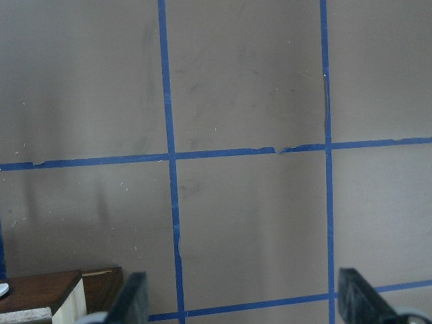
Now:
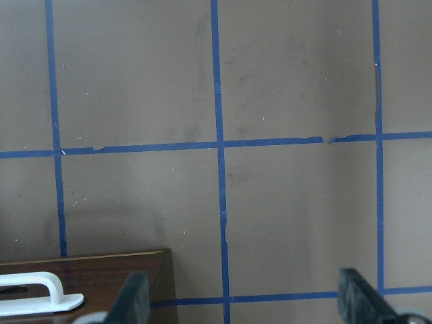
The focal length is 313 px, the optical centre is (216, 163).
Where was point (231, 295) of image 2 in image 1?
[186, 309]
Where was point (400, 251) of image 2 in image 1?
[349, 256]
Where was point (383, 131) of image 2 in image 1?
[332, 141]
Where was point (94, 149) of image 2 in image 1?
[34, 164]
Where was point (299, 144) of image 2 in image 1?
[251, 155]
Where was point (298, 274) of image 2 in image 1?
[252, 284]
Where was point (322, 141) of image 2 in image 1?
[274, 151]
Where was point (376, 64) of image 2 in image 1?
[325, 75]
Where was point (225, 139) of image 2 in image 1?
[176, 151]
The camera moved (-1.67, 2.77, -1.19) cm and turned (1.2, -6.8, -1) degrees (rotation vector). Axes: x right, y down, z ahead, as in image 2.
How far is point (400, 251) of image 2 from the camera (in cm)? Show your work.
Match in image 1: (349, 256)
Lens distortion: small
With the camera's turn undone = (349, 256) rotated by (-1.2, 6.8, 1) degrees = (395, 272)
Parallax in y = 272 − 251 = 21 px
Pixels from centre = 272 − 163 = 109 px
Depth = (focal length × move down − pixels from centre × move ahead) / parallax = (313 × 2.77 − 109 × (-1.19)) / 21 = (867.01 − (-129.71)) / 21 = 996.72 / 21 = 47.5 cm
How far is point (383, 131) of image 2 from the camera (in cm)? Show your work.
Match in image 1: (332, 141)
Lens distortion: small
With the camera's turn undone = (332, 141) rotated by (-1.2, 6.8, 1) degrees = (377, 149)
Parallax in y = 149 − 131 = 18 px
Pixels from centre = 149 − 163 = -14 px
Depth = (focal length × move down − pixels from centre × move ahead) / parallax = (313 × 2.77 − (-14) × (-1.19)) / 18 = (867.01 − 16.66) / 18 = 850.35 / 18 = 47.2 cm
